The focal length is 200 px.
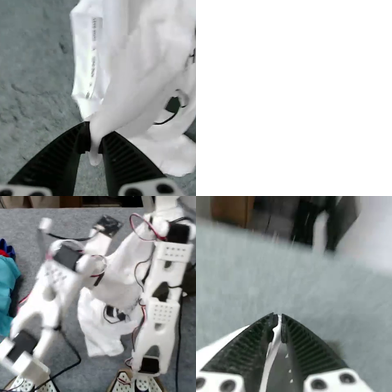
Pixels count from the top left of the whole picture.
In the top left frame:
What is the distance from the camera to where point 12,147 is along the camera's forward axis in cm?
31.3

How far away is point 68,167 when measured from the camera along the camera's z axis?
0.092 metres

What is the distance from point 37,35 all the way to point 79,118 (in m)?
0.143

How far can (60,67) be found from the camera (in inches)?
11.84

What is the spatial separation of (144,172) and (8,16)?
1.022 ft

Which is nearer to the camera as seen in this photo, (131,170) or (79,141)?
(131,170)

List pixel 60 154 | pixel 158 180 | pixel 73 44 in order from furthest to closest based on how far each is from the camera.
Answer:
pixel 73 44 → pixel 60 154 → pixel 158 180

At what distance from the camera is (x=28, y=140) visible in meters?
0.310

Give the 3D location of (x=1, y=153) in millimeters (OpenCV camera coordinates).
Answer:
(-151, 88, 315)

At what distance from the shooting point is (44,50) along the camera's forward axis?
0.991 ft

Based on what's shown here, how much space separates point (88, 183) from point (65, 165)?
0.229 meters

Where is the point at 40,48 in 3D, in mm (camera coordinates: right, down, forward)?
(-88, -76, 303)

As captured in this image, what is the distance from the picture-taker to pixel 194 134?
0.284 meters

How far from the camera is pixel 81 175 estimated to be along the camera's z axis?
301mm

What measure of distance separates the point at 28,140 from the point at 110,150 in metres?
0.238

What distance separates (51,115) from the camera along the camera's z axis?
0.999 ft

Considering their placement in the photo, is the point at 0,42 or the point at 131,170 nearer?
the point at 131,170
